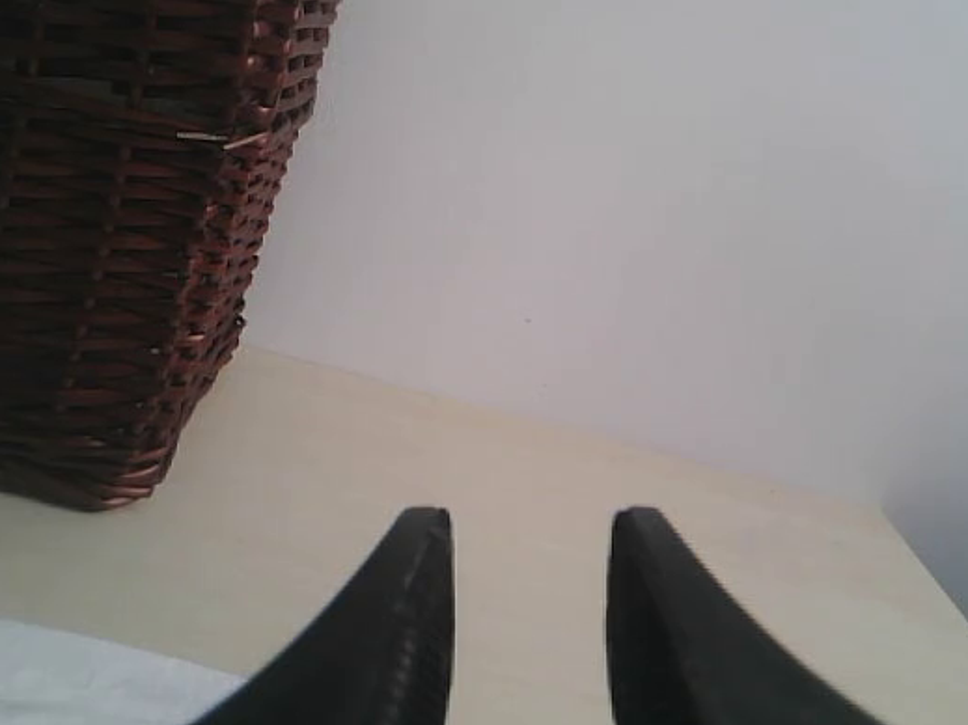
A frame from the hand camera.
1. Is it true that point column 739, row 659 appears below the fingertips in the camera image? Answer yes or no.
Yes.
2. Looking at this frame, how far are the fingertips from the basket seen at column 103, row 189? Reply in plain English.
0.356 meters in a straight line.
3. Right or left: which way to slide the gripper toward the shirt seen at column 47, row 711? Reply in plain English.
Pretty sure it's left.
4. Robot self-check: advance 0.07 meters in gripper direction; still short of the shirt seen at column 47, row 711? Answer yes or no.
Yes.
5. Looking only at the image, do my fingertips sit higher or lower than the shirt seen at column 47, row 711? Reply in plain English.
The fingertips are higher in the image.
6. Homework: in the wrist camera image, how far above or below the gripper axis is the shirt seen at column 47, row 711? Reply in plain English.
Offset is 0.181 meters down.
